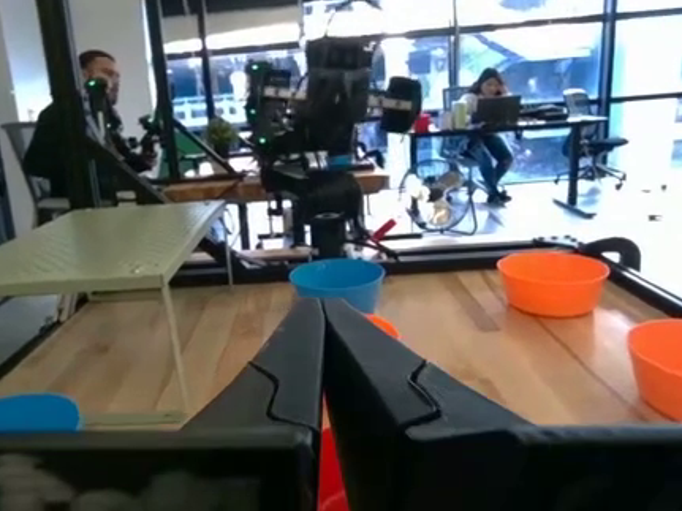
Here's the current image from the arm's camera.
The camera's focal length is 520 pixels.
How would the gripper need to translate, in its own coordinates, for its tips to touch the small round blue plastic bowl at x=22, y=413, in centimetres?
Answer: Left by 21.6 centimetres, then down by 21.5 centimetres, then forward by 23.3 centimetres
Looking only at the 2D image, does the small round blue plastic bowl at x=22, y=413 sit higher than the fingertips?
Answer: No
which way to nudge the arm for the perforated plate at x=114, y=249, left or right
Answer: Left
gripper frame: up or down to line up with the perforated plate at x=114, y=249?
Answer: Down
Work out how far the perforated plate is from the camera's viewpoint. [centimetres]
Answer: 49.5 centimetres
